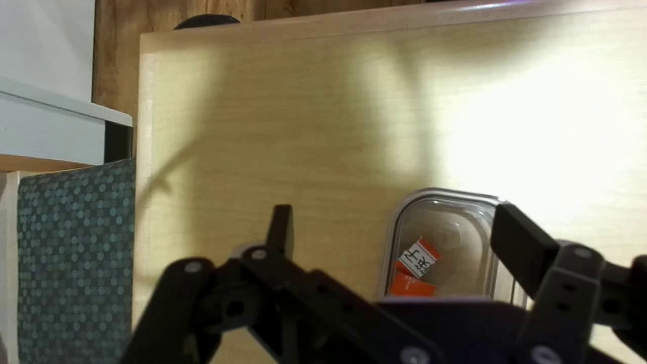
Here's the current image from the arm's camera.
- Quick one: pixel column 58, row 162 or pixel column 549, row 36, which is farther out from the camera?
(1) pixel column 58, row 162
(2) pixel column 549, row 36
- (1) pixel column 58, row 162
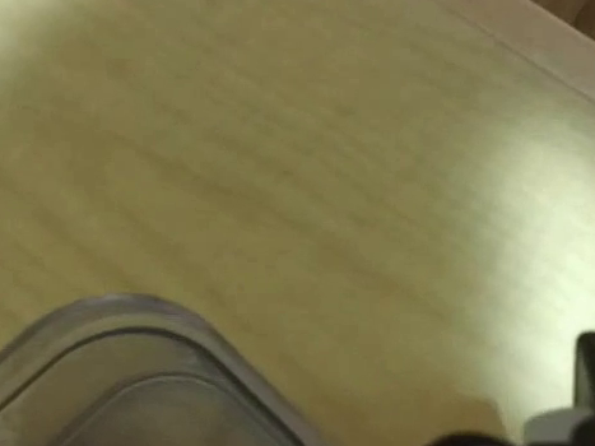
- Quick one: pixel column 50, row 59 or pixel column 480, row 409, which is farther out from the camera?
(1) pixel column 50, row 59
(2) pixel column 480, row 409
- (1) pixel column 50, row 59
